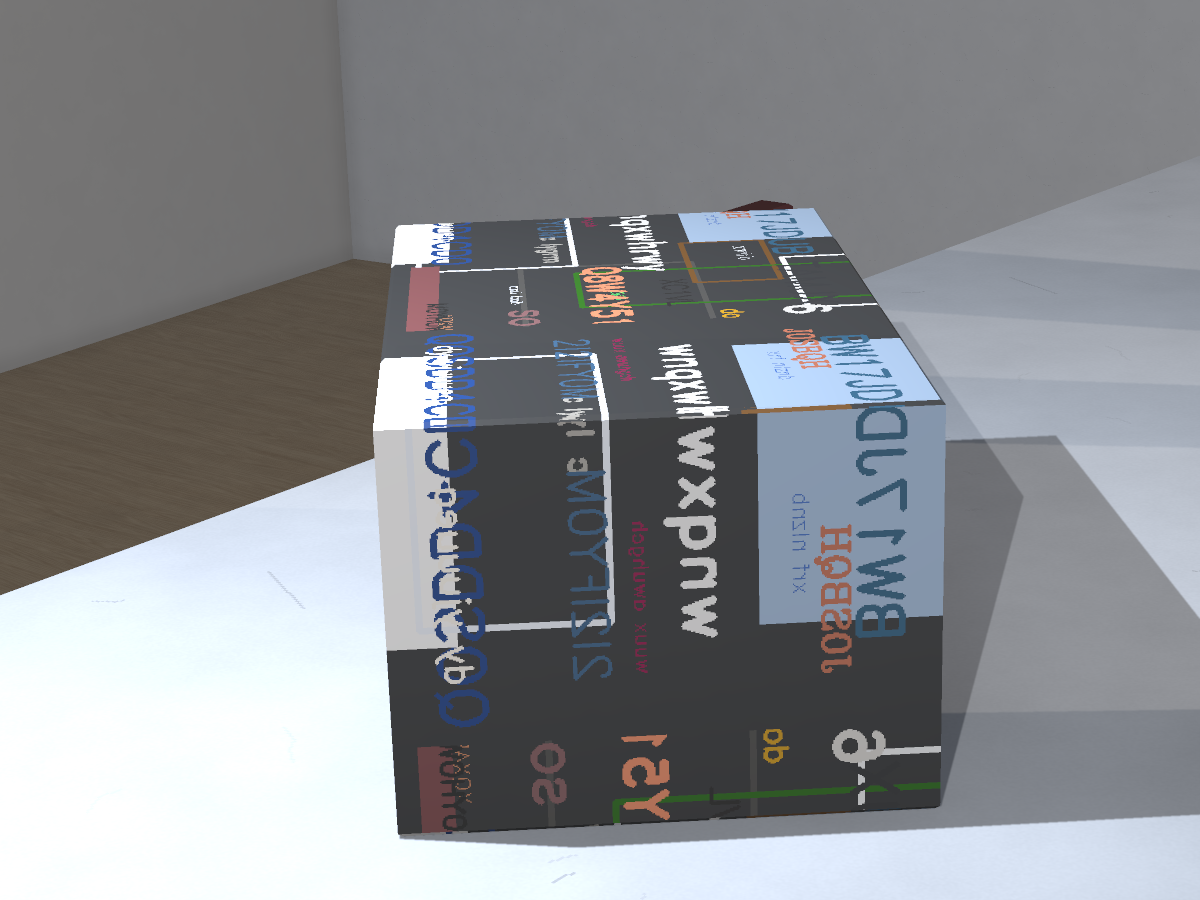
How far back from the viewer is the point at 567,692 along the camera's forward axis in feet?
1.34

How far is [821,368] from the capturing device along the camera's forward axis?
41.5 cm

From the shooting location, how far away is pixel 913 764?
0.41 meters

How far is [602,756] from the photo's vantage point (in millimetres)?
411

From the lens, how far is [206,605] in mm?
521

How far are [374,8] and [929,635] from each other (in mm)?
4259

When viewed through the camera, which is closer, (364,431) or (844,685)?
(844,685)

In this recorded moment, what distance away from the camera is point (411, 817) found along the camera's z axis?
1.355ft

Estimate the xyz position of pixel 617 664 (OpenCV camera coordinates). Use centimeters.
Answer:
(0.3, 3.6, 40.6)

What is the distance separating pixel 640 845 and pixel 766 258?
0.454 ft

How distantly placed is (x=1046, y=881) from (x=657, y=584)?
8.0cm

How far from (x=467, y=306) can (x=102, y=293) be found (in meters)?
3.84

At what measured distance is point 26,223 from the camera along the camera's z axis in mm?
4032

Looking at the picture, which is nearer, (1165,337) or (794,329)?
(794,329)

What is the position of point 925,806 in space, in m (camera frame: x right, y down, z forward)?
(0.056, 0.062, 0.418)

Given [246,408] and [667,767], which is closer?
[667,767]

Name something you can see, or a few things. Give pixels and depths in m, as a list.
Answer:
- box (654,526): 0.399 m

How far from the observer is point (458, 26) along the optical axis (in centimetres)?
445.1
